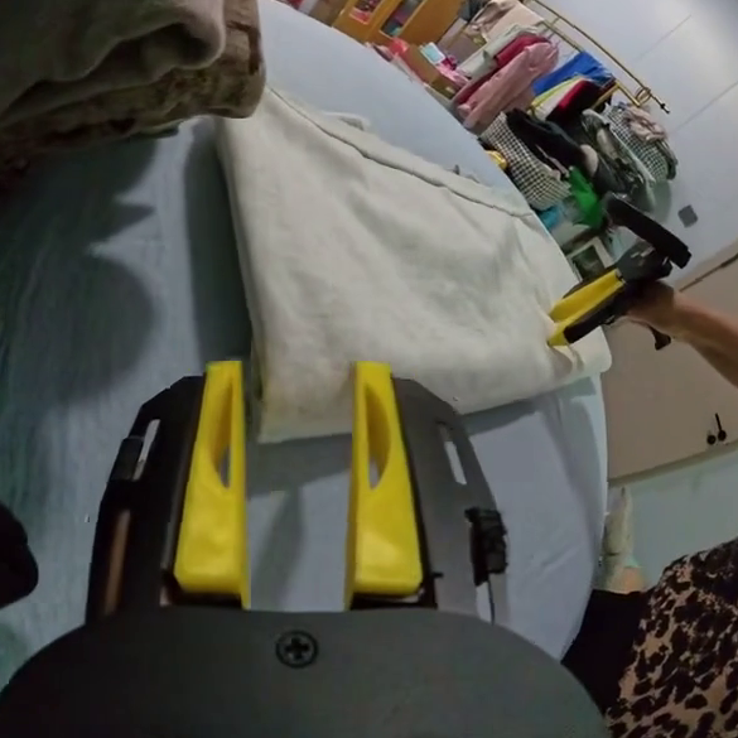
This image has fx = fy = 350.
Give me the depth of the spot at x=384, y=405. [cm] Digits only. 10.3
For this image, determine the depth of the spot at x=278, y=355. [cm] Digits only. 16.2
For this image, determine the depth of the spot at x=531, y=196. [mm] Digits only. 1473
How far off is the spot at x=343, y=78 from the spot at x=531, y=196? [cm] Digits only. 134.4
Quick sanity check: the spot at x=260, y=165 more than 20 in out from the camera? nope
